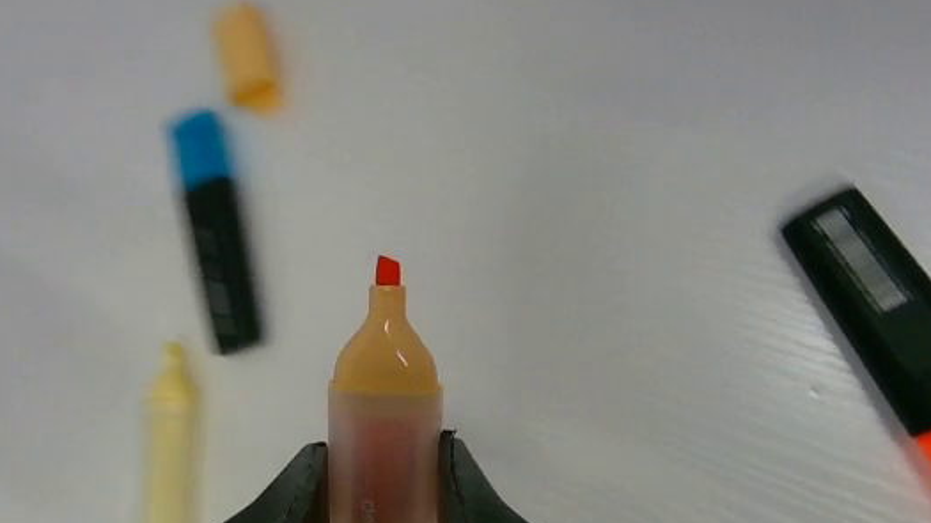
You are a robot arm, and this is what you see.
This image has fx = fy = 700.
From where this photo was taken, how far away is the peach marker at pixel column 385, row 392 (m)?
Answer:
Approximately 0.138 m
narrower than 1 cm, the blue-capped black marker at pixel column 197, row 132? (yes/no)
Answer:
No
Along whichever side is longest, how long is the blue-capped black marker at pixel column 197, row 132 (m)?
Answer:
Approximately 0.106 m
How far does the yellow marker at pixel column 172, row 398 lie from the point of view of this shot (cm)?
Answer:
Approximately 29.6 cm
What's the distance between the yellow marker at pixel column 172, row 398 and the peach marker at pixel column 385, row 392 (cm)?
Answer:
Approximately 18.5 cm
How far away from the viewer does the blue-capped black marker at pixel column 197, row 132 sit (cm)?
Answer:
Approximately 29.8 cm
